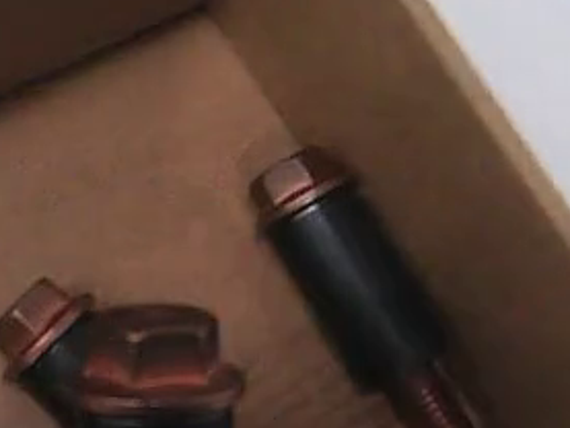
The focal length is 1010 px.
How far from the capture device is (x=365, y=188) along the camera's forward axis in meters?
0.19

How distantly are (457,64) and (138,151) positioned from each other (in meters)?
0.06

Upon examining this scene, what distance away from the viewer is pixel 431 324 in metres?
0.19

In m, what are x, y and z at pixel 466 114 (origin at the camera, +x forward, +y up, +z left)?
(0.162, 0.015, -0.027)

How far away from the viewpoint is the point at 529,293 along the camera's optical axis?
0.17 metres

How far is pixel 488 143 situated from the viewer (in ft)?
0.53

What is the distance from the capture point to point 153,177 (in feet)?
0.64

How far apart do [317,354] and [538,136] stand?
0.07 metres

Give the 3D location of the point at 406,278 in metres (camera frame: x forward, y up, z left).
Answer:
(0.189, -0.012, -0.022)

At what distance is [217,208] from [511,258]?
0.187ft

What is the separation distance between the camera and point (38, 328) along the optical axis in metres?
0.16

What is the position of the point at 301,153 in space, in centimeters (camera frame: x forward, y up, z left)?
(19.1, 1.1, -0.3)

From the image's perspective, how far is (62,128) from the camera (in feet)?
0.62

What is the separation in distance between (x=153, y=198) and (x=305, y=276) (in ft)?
0.11

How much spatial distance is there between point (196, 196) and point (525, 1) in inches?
3.60

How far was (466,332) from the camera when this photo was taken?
187mm

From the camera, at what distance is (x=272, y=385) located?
190mm

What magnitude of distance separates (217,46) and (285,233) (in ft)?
0.14
